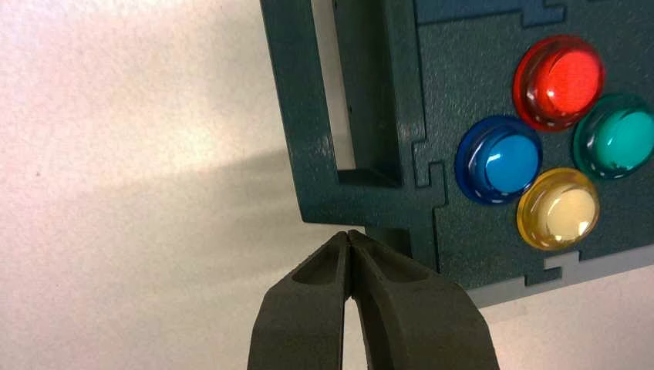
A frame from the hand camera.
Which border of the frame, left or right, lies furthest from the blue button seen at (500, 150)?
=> left
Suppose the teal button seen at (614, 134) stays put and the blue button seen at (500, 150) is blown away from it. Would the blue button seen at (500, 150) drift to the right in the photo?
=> no
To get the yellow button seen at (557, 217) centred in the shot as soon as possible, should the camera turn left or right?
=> right
